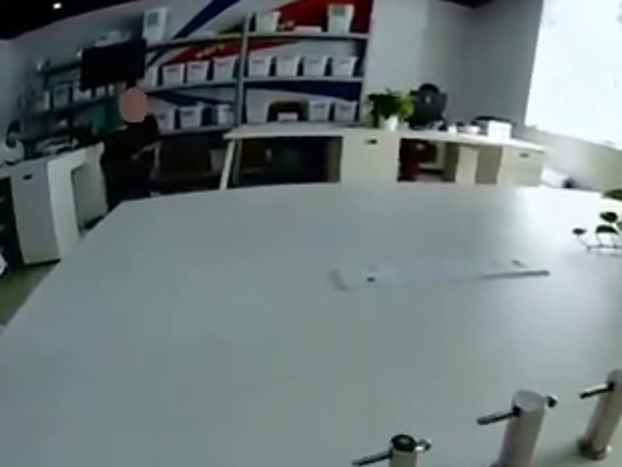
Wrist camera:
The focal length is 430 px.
Estimate the extra distance from the camera to point column 279, row 341 compared with the pins at column 520, row 437.
1) 74.6cm
2) 38.1cm
3) 9.9cm
4) 19.4cm
4
Give the depth of point column 135, row 331 relative to the camera.
1) 173.8cm
2) 41.6cm
3) 85.0cm
2
Depth reading at point column 566, row 41?
1) 552.7cm
2) 338.2cm
2
What depth would a depth sensor at the camera report for point column 237, row 457?
1) 25.1cm
2) 52.1cm
1
